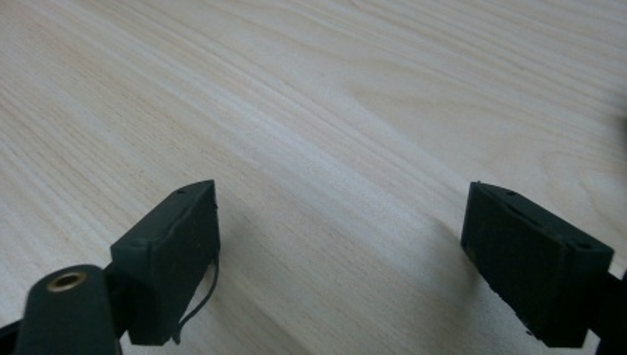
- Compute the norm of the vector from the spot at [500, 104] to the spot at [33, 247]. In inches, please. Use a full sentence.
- Taking depth into account, the spot at [500, 104] and the spot at [33, 247] are 7.0 in apart.
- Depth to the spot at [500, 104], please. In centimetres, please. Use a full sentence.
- Seen from the camera, the spot at [500, 104] lies at a depth of 13.2 cm.
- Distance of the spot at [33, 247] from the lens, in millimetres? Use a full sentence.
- The distance from the camera to the spot at [33, 247] is 102 mm.
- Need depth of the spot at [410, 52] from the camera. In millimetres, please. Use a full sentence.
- The distance from the camera to the spot at [410, 52] is 147 mm.
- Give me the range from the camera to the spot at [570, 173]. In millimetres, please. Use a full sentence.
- Looking through the camera, the spot at [570, 173] is about 116 mm away.
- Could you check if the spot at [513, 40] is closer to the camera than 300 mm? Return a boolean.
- true
